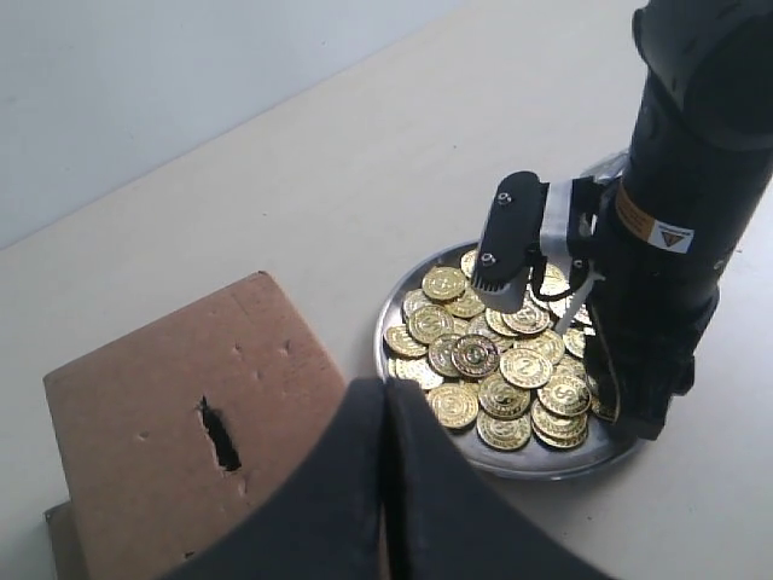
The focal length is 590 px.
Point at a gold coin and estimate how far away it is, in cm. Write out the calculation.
Location: (524, 367)
Opposite edges: (500, 369), (551, 369)
Span in pixels = 551 - 500 = 51 px
True span: about 3.4 cm
Depth = focal length * true span / span in pixels = 590 * 3.4 / 51 = 39.3 cm
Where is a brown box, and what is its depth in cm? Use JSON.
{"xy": [157, 494], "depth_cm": 26.7}
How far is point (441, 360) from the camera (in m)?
0.42
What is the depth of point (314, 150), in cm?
64.0
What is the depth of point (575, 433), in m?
0.38
